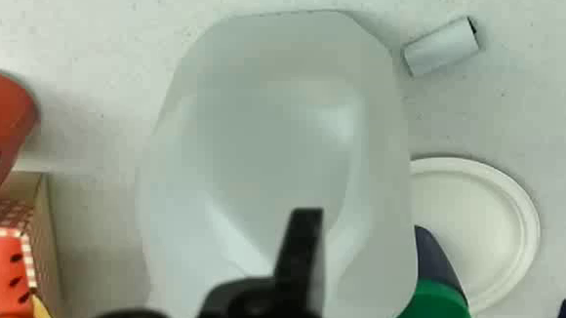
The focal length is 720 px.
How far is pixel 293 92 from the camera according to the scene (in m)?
0.41

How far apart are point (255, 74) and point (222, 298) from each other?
0.30 meters

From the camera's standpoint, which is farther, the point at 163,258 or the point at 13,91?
the point at 13,91

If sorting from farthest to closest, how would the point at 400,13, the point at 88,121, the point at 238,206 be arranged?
the point at 88,121 > the point at 400,13 > the point at 238,206

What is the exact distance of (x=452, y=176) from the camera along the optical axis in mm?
579

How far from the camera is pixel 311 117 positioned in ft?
1.32

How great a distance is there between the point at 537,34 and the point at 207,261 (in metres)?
0.31

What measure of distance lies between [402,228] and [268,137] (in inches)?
3.53

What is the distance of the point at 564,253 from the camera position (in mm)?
623

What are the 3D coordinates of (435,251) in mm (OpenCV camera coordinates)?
(126, 76, 581)

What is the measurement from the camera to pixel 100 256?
647 mm

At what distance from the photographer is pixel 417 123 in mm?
560

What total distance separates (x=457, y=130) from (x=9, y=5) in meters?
0.34

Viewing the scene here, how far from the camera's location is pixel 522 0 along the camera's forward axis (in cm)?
49.9

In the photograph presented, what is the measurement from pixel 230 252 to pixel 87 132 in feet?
0.90

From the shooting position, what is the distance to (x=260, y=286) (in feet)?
0.41

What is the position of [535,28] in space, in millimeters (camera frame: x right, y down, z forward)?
(186, -96, 509)

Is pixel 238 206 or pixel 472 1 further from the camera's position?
pixel 472 1

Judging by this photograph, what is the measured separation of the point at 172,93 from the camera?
455 millimetres

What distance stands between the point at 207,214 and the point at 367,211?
0.263ft

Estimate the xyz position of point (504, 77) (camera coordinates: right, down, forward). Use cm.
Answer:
(16.9, -6.3, 53.2)

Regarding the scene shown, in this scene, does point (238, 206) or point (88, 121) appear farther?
point (88, 121)

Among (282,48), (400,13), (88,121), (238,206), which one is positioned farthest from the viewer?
(88,121)
